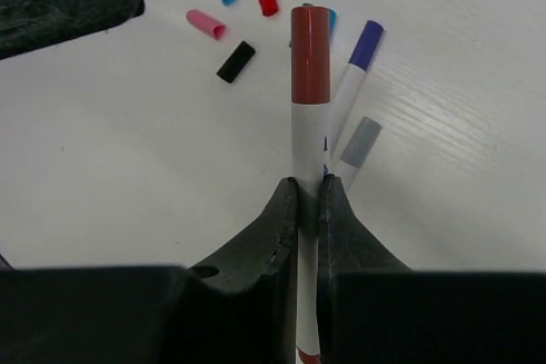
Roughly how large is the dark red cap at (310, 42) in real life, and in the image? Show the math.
Real span ≈ 2.9 cm
Edge pixels: (310, 7), (310, 104)
Span in pixels = 104 - 7 = 97 px
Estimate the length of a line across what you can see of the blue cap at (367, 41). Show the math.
Real span ≈ 3.0 cm
Edge pixels: (357, 66), (377, 22)
Span in pixels = √((377 - 357)² + (66 - 22)²) = 48 px
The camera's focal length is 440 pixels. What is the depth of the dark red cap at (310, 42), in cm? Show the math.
Depth = focal length × real span / span in pixels = 440 × 2.9 / 97 = 13.2 cm
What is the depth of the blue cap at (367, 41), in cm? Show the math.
Depth = focal length × real span / span in pixels = 440 × 3.0 / 48 = 27.5 cm
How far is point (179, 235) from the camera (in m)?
0.306
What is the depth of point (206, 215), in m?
0.301
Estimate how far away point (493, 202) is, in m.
0.239
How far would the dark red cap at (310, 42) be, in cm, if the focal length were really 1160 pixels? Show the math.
Depth = focal length × real span / span in pixels = 1160 × 2.9 / 97 = 34.7 cm
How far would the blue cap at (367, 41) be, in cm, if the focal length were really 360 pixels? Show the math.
Depth = focal length × real span / span in pixels = 360 × 3.0 / 48 = 22.5 cm
